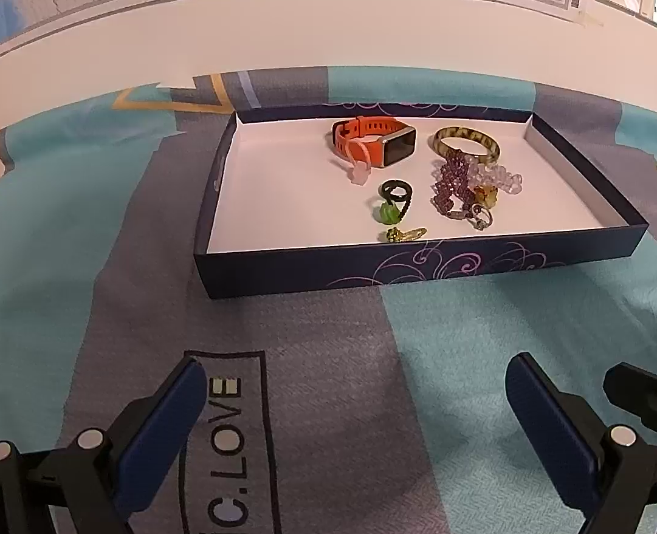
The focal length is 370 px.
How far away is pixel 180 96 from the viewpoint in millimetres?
344

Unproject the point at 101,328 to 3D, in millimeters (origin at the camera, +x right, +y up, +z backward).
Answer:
(-125, -35, -176)

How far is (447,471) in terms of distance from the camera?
0.425 feet

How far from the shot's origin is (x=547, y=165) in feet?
0.982

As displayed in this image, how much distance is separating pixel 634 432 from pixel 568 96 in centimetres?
47.3

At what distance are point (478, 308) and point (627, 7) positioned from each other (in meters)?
0.492

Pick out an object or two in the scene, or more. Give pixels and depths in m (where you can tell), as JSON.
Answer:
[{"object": "purple bead bracelet", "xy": [451, 182]}, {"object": "mottled bangle", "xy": [467, 141]}, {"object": "shallow dark blue box lid", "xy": [413, 270], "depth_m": 0.194}, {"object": "black ring", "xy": [393, 192]}, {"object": "orange smartwatch", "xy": [377, 140]}, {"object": "silver ring", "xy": [479, 219]}]

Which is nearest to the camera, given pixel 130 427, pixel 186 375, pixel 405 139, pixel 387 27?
pixel 130 427

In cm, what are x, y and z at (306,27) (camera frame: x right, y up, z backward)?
(-2.7, 24.6, -32.8)

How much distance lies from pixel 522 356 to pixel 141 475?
106mm

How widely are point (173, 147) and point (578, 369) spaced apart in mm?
353

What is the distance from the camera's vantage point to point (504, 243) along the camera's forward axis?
0.610ft

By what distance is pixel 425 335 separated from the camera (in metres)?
0.179

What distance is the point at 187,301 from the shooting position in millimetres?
192

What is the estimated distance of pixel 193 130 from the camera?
33.5cm

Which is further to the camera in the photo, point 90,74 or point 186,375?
point 90,74

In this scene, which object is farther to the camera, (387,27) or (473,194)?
(387,27)

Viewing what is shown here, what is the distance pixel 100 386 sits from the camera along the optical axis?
15.2 centimetres
